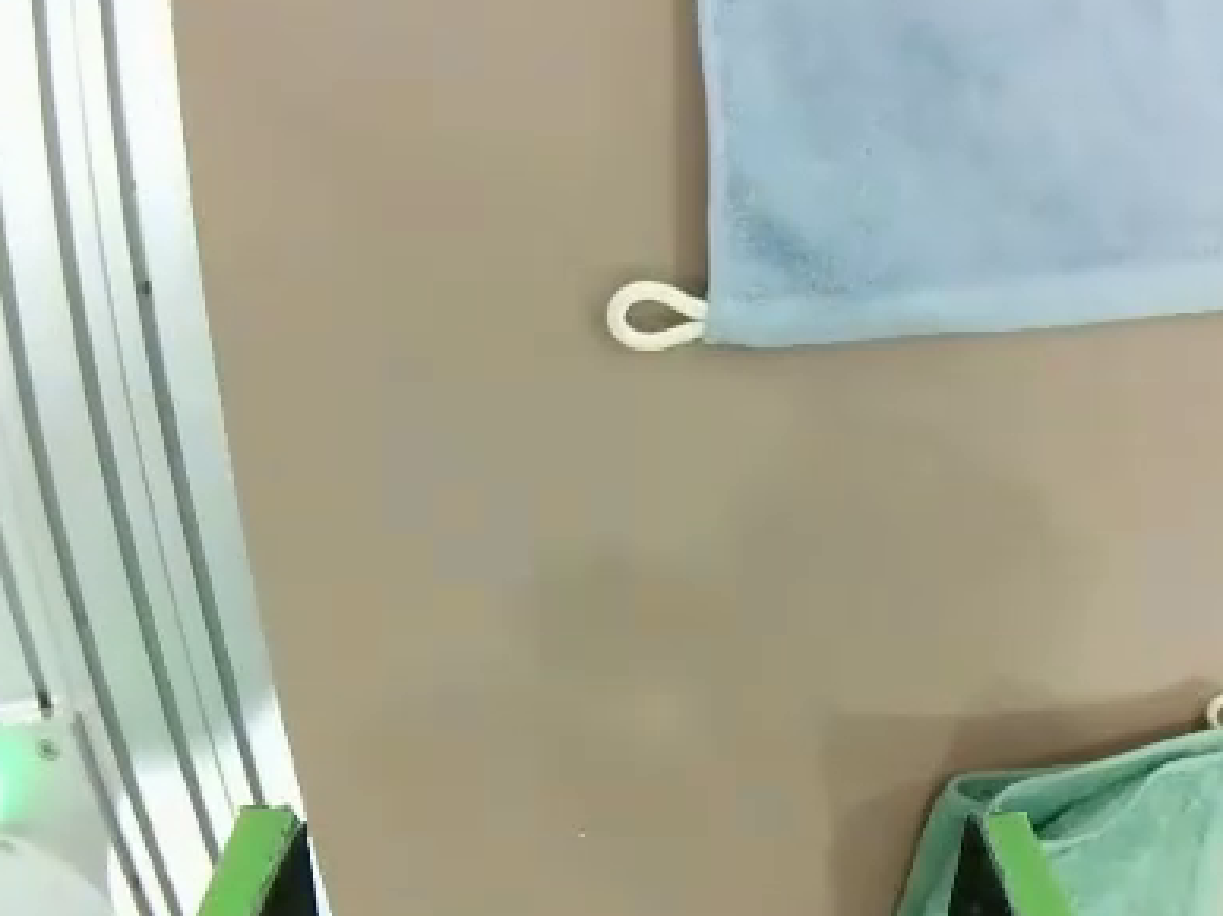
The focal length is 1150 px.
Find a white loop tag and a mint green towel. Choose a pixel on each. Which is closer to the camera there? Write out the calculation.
White loop tag: pixel (630, 295), depth: about 34.5 cm
Mint green towel: pixel (1136, 829), depth: about 43.3 cm
Comparison: 34.5 < 43.3
Closer: white loop tag
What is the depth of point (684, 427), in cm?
36.5
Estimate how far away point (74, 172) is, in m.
0.418
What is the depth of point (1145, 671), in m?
0.441
